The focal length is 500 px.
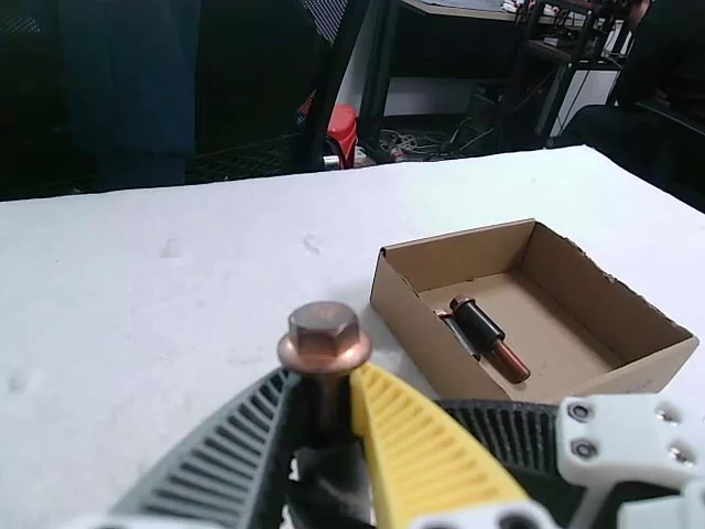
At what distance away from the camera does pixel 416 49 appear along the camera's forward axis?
6.284 ft

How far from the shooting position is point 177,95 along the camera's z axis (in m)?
0.47

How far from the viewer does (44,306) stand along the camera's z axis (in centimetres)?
33.4

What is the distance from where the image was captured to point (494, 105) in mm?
2076

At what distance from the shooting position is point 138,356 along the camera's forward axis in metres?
0.31

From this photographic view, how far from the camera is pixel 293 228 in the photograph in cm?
43.0

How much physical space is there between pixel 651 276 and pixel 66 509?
1.653 feet

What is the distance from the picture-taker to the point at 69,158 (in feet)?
1.70

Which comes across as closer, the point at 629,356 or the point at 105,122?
the point at 629,356

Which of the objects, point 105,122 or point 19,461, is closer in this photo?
point 19,461

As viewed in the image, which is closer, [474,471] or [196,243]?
[474,471]

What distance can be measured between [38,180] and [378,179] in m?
0.38

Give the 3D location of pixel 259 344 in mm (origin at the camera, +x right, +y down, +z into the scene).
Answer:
(-63, 52, 330)

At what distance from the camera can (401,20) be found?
1.81 meters

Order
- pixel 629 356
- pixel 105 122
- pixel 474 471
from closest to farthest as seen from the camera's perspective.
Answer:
pixel 474 471 → pixel 629 356 → pixel 105 122

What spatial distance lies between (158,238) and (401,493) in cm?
36.8

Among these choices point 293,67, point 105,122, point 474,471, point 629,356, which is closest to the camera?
point 474,471

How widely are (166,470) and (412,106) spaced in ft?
7.33

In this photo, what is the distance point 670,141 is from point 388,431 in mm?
1579

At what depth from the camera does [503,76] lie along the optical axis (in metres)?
2.18

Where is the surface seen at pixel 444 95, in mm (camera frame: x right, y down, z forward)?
(400, -761, 2219)

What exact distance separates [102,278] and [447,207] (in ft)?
1.04

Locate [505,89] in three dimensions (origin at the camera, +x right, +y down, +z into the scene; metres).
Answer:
(0.614, -0.720, 2.037)
